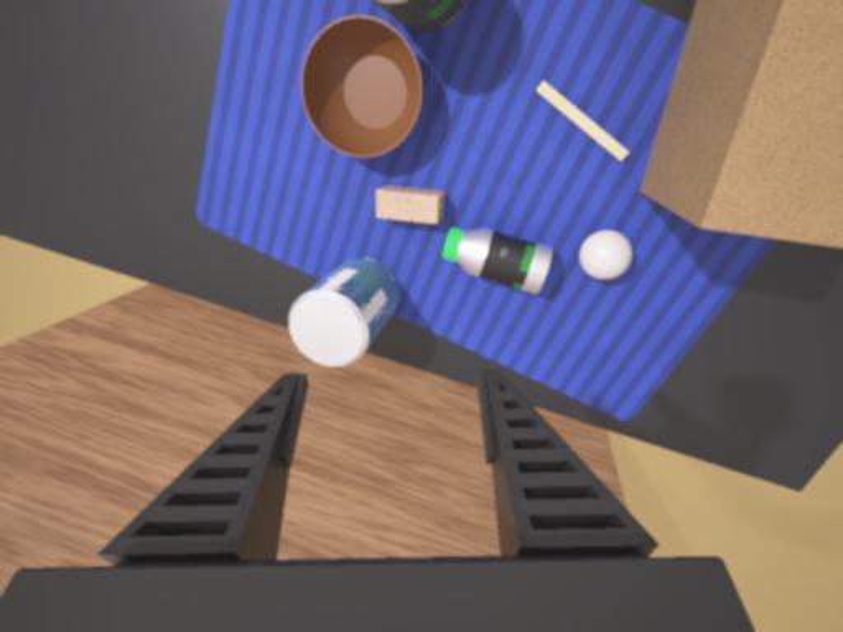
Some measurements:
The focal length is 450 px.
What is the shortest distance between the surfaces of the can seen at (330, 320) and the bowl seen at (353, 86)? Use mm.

102 millimetres

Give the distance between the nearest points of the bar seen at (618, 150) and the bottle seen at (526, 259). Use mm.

90 millimetres

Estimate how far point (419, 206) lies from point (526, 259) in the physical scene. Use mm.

107 millimetres

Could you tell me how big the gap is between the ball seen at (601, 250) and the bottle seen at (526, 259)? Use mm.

25 millimetres

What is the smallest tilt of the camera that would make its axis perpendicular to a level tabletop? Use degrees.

26 degrees

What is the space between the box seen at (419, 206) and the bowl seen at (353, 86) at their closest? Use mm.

30 millimetres

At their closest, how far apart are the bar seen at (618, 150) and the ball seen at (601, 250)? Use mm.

58 millimetres

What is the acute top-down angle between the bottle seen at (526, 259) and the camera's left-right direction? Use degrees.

14 degrees

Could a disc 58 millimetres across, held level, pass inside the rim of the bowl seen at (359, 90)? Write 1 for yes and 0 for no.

1

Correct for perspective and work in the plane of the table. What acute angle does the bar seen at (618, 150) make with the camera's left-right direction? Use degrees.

36 degrees

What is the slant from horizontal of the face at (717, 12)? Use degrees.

90 degrees

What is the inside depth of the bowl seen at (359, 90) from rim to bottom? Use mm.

40 millimetres

